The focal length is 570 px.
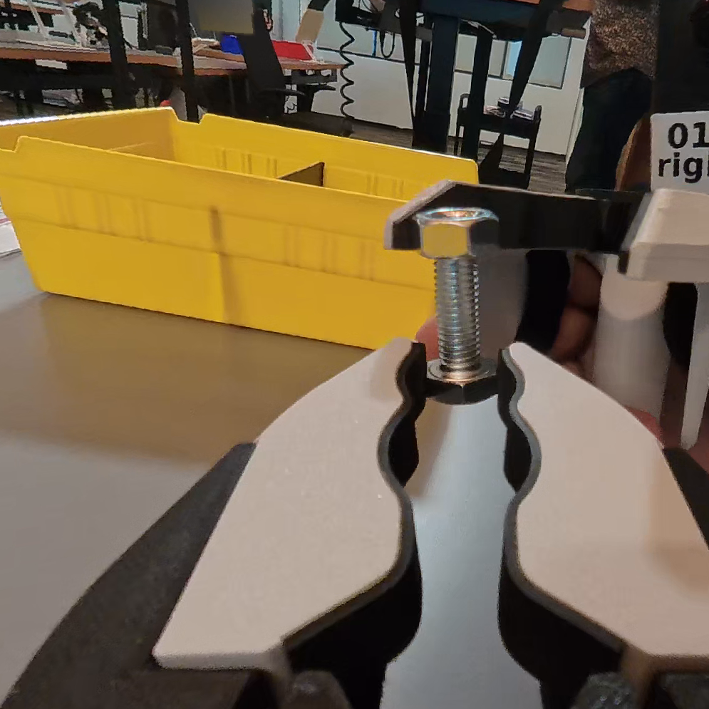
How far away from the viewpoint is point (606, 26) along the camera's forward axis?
1.78 m

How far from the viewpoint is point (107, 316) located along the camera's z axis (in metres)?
0.42

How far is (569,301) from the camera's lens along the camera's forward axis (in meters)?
0.19

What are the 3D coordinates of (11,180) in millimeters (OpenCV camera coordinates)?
(-193, -101, 397)

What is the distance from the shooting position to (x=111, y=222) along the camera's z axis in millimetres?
392

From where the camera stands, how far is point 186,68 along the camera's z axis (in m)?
1.40

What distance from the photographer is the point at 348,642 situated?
0.07m

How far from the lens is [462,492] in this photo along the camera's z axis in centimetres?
26.5

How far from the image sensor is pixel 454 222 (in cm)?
11.5

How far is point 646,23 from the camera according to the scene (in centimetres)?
172.4

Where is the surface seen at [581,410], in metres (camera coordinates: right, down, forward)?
(0.041, 0.010, 0.095)

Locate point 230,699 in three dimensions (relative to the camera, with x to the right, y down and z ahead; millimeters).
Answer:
(-12, 36, 61)
